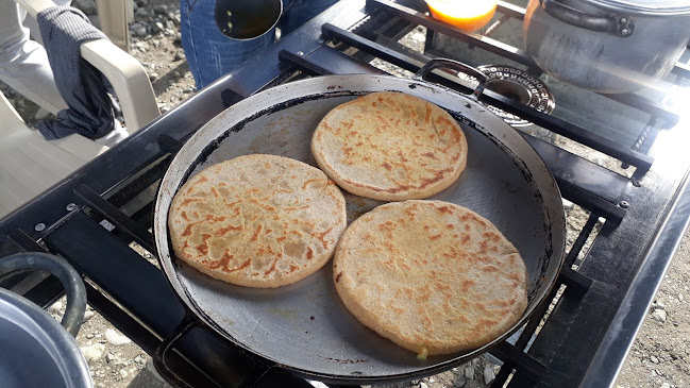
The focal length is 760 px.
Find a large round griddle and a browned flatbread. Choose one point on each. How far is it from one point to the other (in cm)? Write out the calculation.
Large round griddle: at (316, 299), depth ~ 72.9 cm
Browned flatbread: at (431, 275), depth ~ 73.8 cm
Gap across the image ~ 11.3 cm
Depth gap = 73.8 - 72.9 = 0.9 cm
Total distance = sqrt(gap across the image**2 + depth gap**2) = sqrt(11.3**2 + 0.9**2) = 11.3 cm
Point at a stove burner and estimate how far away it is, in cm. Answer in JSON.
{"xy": [516, 90], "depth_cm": 109.0}
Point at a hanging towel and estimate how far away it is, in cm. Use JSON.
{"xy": [76, 77], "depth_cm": 106.0}
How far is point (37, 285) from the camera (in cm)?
73.2
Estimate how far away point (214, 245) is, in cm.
74.7
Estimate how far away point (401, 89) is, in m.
0.896
